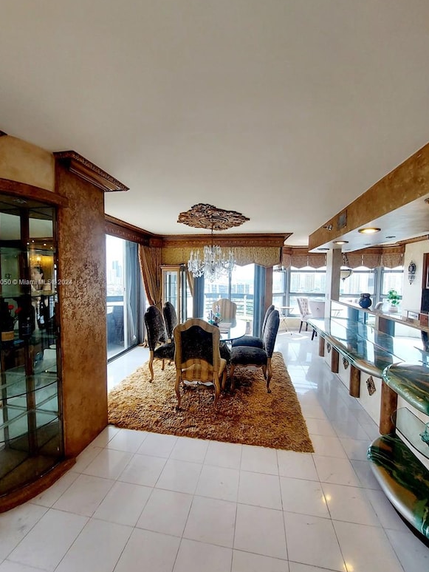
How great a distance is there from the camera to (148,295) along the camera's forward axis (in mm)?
5433

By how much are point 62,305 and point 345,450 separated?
283cm

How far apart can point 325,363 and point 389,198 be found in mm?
3534

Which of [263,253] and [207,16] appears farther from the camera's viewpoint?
[263,253]

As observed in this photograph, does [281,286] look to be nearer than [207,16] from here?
No

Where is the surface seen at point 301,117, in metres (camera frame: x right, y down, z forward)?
(0.49, -0.94, 1.35)

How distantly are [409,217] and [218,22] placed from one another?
216cm

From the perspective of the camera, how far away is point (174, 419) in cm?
275

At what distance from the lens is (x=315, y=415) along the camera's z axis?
289 centimetres

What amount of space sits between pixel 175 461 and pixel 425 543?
5.73 ft

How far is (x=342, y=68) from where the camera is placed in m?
1.01

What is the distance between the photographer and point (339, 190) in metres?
2.50

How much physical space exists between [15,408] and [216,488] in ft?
5.53

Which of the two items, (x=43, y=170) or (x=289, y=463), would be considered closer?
(x=43, y=170)

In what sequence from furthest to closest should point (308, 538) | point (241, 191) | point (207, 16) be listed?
point (241, 191)
point (308, 538)
point (207, 16)

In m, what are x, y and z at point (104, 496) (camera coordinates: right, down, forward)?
(-0.81, 1.54, 1.81)

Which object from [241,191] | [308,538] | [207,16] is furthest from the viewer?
[241,191]

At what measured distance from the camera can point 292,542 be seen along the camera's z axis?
152 cm

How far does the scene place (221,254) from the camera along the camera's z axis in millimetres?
5737

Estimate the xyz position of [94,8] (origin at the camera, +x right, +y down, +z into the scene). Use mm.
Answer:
(-398, -921, 791)

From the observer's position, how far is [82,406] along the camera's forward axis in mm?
2210

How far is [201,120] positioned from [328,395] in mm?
3616

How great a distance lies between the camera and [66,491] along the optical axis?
6.01 ft
